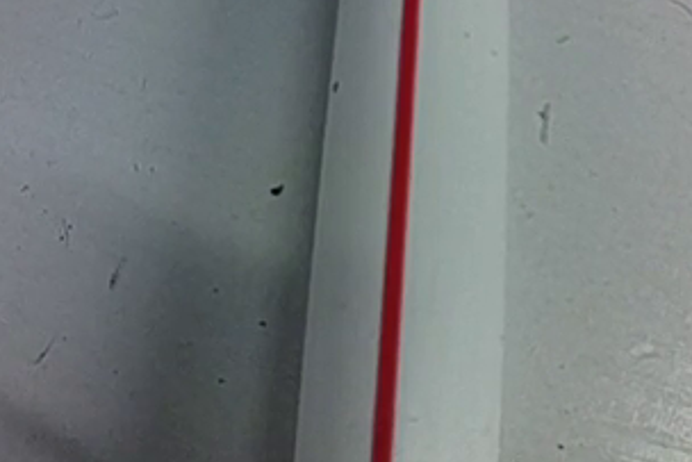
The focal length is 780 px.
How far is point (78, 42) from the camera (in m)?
0.137
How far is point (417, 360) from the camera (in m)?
0.100
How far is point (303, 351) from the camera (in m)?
0.109
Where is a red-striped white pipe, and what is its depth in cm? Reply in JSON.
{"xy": [397, 456], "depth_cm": 9.3}
